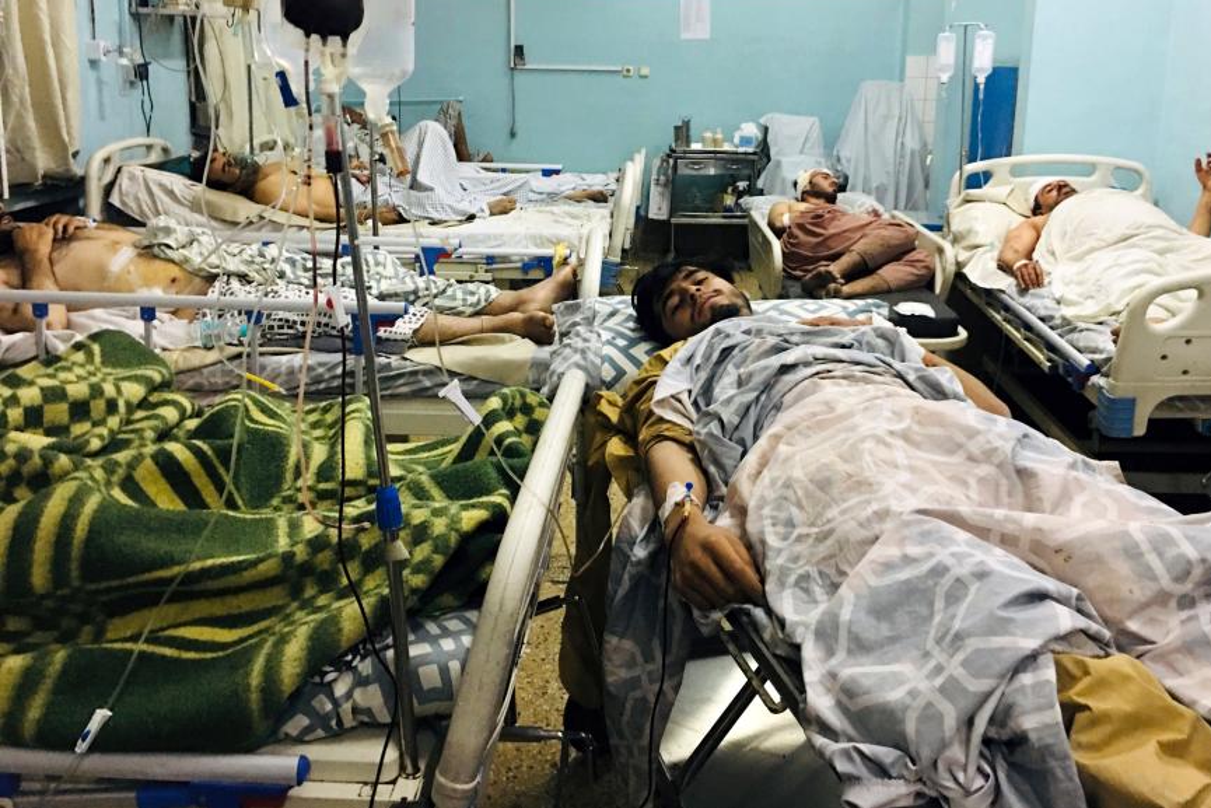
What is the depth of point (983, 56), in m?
4.434
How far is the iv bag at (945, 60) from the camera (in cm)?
462.5
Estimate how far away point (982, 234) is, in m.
4.344
